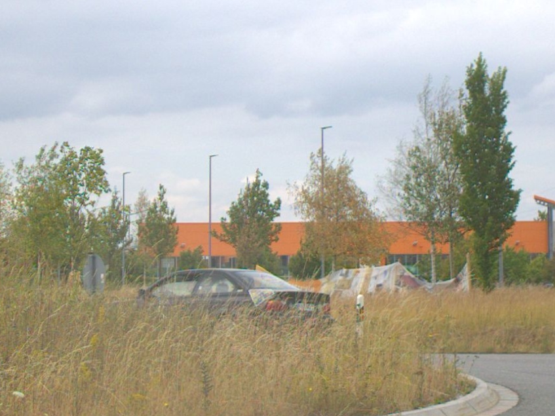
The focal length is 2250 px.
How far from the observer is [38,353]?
17.3m

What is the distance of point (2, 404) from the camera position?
44.7ft

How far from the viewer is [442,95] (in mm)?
78159

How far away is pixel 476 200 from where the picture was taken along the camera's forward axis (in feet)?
217

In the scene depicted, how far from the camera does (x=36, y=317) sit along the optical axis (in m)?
19.2

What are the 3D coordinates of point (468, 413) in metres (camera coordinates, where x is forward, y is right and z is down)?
(17.31, 1.46, 1.56)

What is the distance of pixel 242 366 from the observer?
58.9 ft

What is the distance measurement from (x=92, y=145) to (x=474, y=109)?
50.6 feet

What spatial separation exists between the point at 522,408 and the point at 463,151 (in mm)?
48010

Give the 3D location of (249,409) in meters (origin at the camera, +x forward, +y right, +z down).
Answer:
(15.28, -0.19, 1.37)

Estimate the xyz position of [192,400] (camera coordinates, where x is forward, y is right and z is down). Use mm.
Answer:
(15170, -572, 1294)

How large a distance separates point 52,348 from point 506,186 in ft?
141

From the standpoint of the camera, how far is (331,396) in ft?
54.5

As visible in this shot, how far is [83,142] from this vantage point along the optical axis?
75.9 metres

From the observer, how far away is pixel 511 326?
136 ft

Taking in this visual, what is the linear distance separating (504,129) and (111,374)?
43.2 meters

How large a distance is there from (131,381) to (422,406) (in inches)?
119
